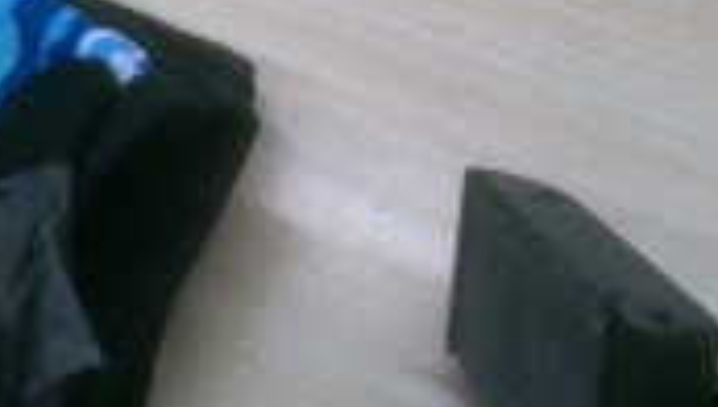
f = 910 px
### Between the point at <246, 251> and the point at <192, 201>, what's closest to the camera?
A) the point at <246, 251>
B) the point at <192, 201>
B

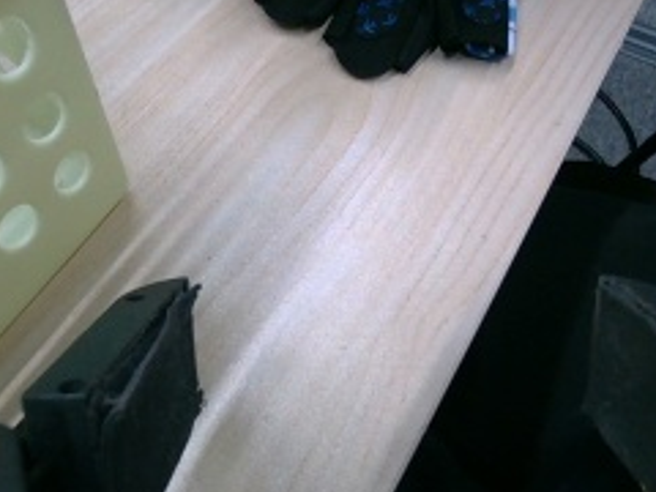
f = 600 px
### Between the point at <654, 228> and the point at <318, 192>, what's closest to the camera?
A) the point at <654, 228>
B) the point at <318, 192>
B

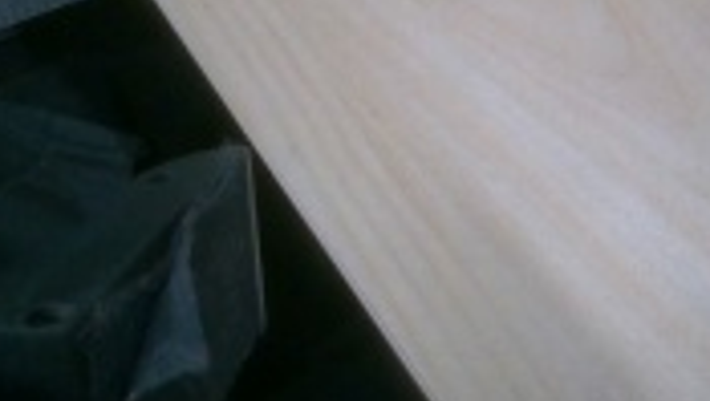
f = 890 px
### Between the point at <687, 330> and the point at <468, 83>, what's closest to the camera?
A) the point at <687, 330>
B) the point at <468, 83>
A

